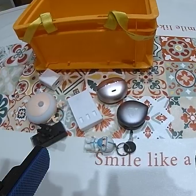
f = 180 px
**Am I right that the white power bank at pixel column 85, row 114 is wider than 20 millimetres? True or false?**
True

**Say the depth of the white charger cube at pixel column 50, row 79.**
372 millimetres

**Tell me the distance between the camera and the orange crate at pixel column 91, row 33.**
316 millimetres

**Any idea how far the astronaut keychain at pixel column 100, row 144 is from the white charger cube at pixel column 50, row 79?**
189 millimetres

